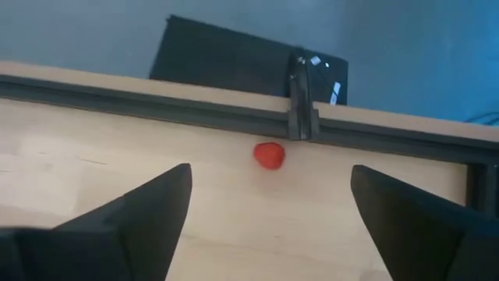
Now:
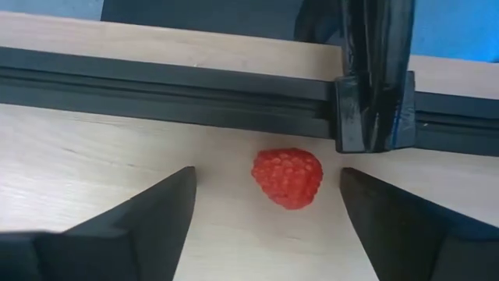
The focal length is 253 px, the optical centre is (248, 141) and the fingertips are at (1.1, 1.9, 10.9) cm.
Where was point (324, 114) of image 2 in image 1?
[284, 126]
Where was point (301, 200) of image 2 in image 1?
[274, 164]
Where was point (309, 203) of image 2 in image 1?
[279, 167]
